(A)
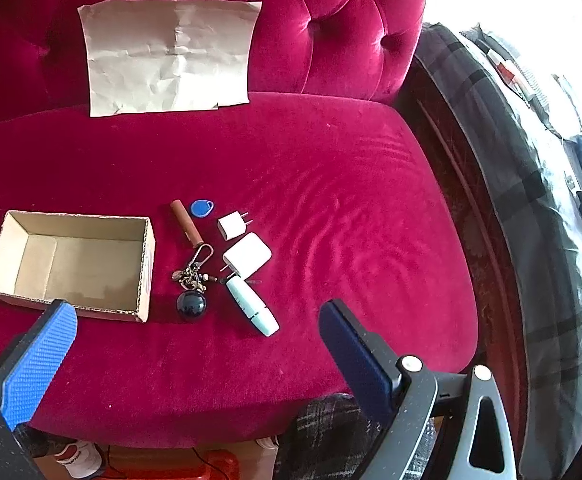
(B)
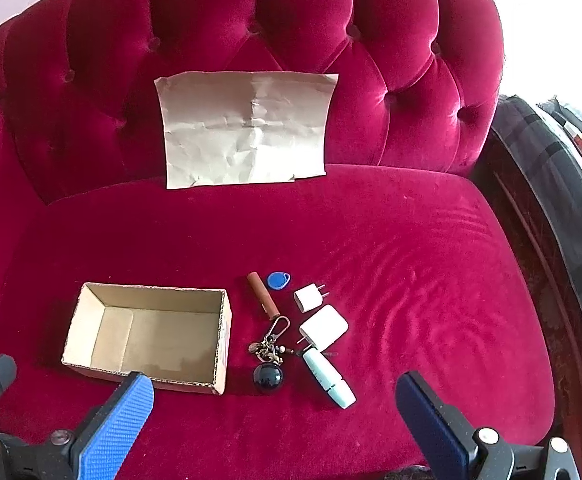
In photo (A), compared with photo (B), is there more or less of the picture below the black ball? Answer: More.
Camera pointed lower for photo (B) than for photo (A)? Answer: No.
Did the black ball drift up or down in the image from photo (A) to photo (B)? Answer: Down.
